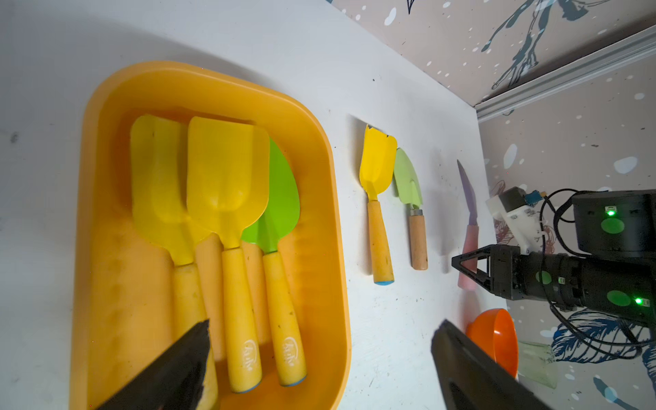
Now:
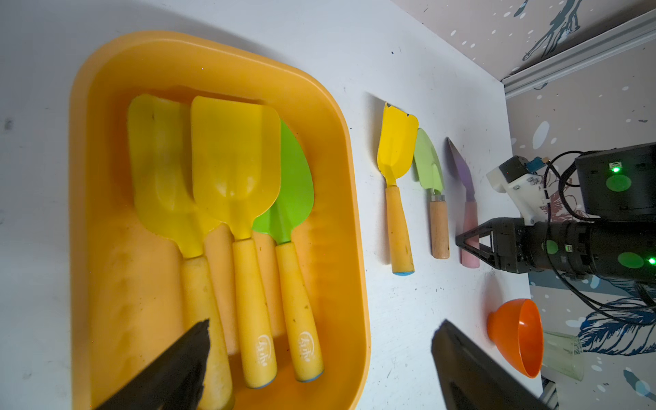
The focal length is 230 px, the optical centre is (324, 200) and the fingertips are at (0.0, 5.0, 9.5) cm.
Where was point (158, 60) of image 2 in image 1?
[161, 86]
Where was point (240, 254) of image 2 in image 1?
[229, 262]
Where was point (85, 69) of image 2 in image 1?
[97, 94]
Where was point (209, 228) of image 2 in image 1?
[200, 237]
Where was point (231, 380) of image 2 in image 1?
[216, 385]
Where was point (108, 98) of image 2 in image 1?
[114, 119]
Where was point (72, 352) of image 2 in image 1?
[72, 351]
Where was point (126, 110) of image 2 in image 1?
[129, 129]
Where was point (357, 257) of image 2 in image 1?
[339, 266]
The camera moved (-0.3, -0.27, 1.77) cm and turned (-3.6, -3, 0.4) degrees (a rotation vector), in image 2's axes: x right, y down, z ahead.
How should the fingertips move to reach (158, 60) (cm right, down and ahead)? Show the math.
Same point in image 1: (161, 86)
Lens distortion: small
Without the rotation = (161, 86) rotated by (3.6, 3, -0.4) degrees = (173, 73)
Disparity in x = 173 - 158 = 15 px
Pixels from centre = 173 - 324 = -151 px
Depth = (focal length * move right - pixels from centre * move ahead) / disparity = (230 * (-0.3) - (-151) * 1.77) / 15 = (-69 - (-267.27)) / 15 = 198.27 / 15 = 13.2 cm
Right of the camera ≈ -9.5 cm
Down from the camera ≈ -7.5 cm
Offset = (right, down, depth) - fingertips = (-9.5, -7.5, 13.2) - (0.0, 5.0, 9.5) = (-9.5, -12.5, 3.7) cm
Between the fingers? no
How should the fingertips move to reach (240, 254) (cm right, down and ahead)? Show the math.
Same point in image 1: (229, 262)
Lens distortion: small
Without the rotation = (229, 262) rotated by (3.6, 3, -0.4) degrees = (244, 246)
Disparity in y = 246 - 254 = -8 px, too small to triangulate
Depth by eye ≈ 18.0 cm
Right of the camera ≈ -6.5 cm
Down from the camera ≈ 4.0 cm
Offset = (right, down, depth) - fingertips = (-6.5, 4.0, 18.0) - (0.0, 5.0, 9.5) = (-6.5, -1.0, 8.5) cm
Between the fingers? no
